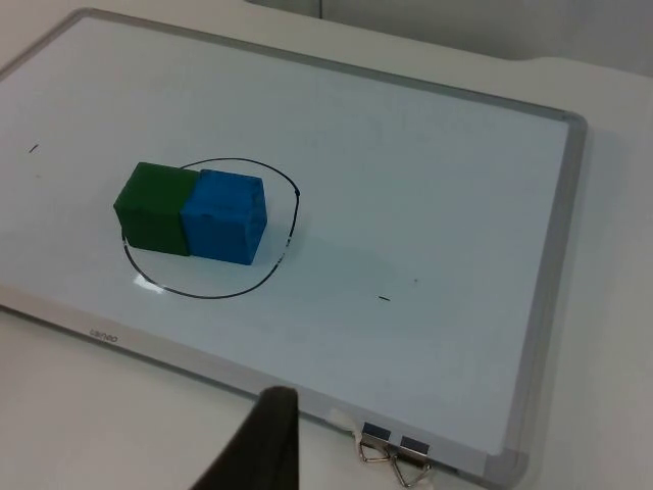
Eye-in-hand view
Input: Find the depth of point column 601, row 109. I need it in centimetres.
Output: The camera sees point column 601, row 109 at a depth of 63.4 centimetres.
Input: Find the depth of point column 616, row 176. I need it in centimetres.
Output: The camera sees point column 616, row 176 at a depth of 56.9 centimetres.
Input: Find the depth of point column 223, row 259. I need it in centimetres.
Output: The camera sees point column 223, row 259 at a depth of 49.1 centimetres.
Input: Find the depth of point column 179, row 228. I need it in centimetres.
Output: The camera sees point column 179, row 228 at a depth of 46.9 centimetres.
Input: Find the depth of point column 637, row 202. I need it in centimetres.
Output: The camera sees point column 637, row 202 at a depth of 54.6 centimetres.
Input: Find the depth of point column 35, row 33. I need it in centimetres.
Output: The camera sees point column 35, row 33 at a depth of 72.1 centimetres.
